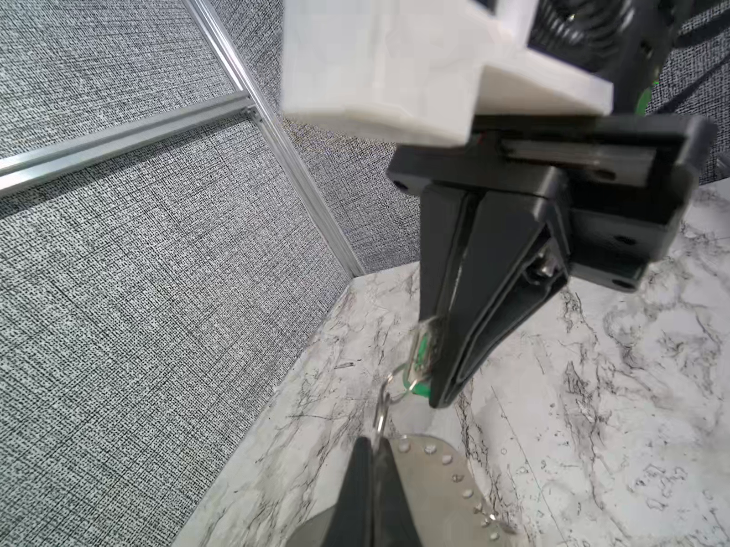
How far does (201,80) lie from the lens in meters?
0.635

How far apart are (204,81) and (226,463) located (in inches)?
27.01

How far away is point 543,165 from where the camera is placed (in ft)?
0.315

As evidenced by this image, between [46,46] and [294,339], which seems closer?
[46,46]

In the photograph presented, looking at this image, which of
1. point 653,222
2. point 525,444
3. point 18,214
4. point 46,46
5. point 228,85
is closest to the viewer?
point 653,222

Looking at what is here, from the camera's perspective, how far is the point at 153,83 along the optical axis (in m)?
0.559

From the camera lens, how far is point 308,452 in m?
0.421

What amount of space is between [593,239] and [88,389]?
1.921ft

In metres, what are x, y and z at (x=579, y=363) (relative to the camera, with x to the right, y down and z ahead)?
(0.228, 0.090, 0.321)

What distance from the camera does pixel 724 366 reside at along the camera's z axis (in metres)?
0.254

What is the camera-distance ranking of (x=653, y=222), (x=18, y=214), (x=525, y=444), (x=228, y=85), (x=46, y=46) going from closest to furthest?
(x=653, y=222)
(x=525, y=444)
(x=18, y=214)
(x=46, y=46)
(x=228, y=85)

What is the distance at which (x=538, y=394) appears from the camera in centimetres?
31.8

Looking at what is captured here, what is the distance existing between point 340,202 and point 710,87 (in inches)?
26.22

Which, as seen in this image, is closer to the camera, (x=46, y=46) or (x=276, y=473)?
(x=276, y=473)

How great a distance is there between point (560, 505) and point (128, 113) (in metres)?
0.749

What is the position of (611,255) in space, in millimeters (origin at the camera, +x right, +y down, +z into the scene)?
(94, -6, 116)

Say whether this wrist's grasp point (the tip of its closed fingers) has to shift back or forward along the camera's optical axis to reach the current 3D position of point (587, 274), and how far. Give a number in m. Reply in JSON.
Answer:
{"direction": "forward", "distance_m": 0.035}

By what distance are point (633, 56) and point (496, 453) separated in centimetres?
30.3

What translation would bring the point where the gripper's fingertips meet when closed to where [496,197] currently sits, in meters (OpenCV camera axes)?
(0.044, -0.077, 0.010)

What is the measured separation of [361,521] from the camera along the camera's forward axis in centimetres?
6.0

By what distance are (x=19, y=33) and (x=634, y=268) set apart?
0.724m

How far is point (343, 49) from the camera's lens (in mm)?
50

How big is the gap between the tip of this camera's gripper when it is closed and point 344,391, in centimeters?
41.0

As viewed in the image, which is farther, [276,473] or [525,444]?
[276,473]

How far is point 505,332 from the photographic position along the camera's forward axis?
13.2cm

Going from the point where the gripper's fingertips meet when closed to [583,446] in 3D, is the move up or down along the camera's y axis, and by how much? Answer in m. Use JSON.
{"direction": "down", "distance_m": 0.088}

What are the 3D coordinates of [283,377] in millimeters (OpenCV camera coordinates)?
(-173, 208, 647)
